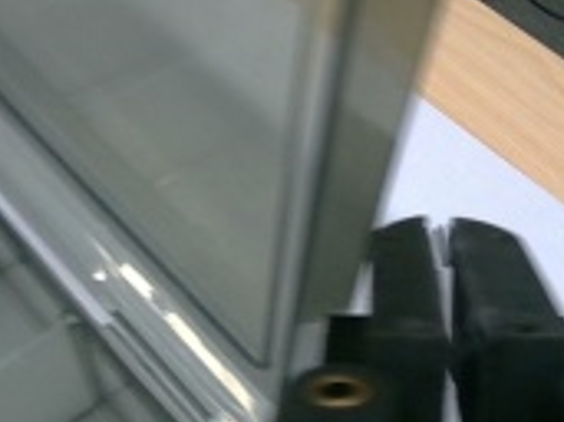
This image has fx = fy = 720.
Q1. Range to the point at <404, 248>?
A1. approx. 3.8 inches

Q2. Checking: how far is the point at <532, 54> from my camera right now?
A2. approx. 12.7 inches

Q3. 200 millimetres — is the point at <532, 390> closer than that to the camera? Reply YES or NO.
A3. YES

